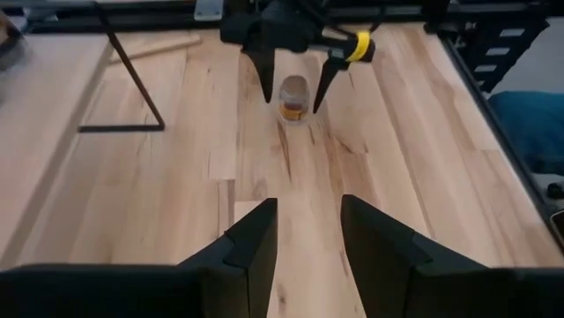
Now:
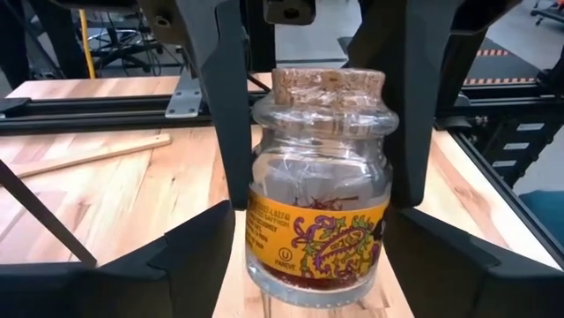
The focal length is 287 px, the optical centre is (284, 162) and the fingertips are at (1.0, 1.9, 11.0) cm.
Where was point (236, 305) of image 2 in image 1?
[265, 149]
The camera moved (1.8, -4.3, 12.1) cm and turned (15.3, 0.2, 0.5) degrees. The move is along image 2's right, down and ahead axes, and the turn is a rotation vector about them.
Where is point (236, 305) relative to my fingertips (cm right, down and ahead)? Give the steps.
Same point in image 1: (265, 149)
Lens distortion: small
With the camera's turn undone = (265, 149) rotated by (-15.3, -0.2, -0.5) degrees = (264, 227)
Shift in y = 227 - 305 = -78 px
Pixels from centre = 227 - 162 = 65 px
Depth = (focal length · move down - pixels from centre · move ahead) / shift = (287 · (-4.3) - 65 · 12.1) / (-78) = (-1234.1 - 786.5) / (-78) = -2020.6 / (-78) = 25.9 cm
Right of the camera = (x - centre x) · depth / focal length = (236 - 284) · 25.9 / 287 = -4.3 cm
Down from the camera = (y - centre y) · depth / focal length = (305 - 162) · 25.9 / 287 = 12.9 cm
Offset = (right, down, depth) - fingertips = (-4.3, 12.9, 25.9) - (1.0, 1.9, 11.0) = (-5.3, 11.0, 14.9) cm
Between the fingers? no
